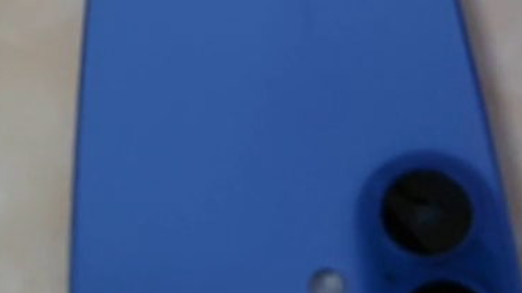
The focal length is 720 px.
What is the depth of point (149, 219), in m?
0.113
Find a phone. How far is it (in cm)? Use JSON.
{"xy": [295, 258], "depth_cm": 10.8}
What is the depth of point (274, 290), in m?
0.106
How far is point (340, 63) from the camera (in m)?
0.123
